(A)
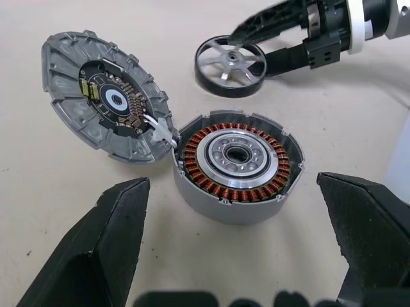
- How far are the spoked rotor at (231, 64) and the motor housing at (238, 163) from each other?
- About 12.9 centimetres.
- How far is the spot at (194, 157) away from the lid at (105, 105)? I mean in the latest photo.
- About 6.0 centimetres.
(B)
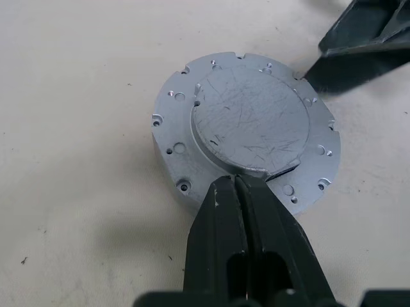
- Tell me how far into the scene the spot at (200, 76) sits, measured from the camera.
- About 12.6 centimetres.
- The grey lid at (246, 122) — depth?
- About 11.2 centimetres.
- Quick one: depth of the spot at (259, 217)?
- About 6.7 centimetres.
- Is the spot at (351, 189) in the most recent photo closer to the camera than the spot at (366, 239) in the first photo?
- No.
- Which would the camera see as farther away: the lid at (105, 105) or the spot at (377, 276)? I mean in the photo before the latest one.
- The lid at (105, 105).
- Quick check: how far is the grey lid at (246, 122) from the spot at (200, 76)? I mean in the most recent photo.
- About 3.5 centimetres.
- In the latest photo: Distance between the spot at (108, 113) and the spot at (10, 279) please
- About 8.6 centimetres.
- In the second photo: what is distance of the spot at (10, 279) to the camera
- About 10.2 centimetres.
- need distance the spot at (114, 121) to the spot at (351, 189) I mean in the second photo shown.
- About 14.1 centimetres.
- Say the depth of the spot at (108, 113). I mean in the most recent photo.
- About 13.8 centimetres.
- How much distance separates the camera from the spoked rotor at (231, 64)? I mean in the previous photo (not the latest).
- About 24.7 centimetres.
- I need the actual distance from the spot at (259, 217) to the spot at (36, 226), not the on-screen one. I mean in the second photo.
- About 10.1 centimetres.
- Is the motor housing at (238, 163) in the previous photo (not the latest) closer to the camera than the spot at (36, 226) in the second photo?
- No.
